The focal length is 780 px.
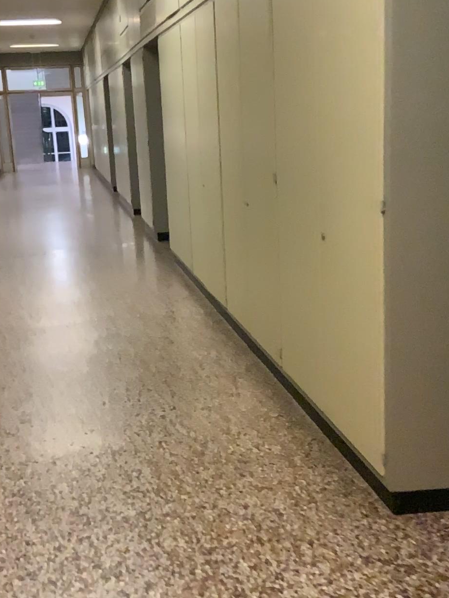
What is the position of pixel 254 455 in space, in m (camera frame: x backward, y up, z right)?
(-3.45, -0.69, 0.13)

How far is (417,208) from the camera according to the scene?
8.66 feet

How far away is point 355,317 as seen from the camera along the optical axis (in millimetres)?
2942

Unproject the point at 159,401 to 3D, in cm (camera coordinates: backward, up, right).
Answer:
(-411, -54, -34)

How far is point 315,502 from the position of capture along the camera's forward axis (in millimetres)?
3034

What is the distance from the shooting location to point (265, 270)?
421cm

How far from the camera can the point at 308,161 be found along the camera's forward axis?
3323 mm

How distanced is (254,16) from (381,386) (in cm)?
212

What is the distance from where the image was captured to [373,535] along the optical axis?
2.79 metres

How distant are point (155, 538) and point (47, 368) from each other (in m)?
2.05

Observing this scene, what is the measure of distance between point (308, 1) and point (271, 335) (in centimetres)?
179

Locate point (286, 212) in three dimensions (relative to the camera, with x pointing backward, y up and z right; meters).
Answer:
(-3.71, 0.42, 0.30)

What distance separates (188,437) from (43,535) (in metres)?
0.95

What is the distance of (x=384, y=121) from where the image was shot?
8.31 ft

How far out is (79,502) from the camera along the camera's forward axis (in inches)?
122

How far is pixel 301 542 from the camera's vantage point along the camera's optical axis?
9.08ft
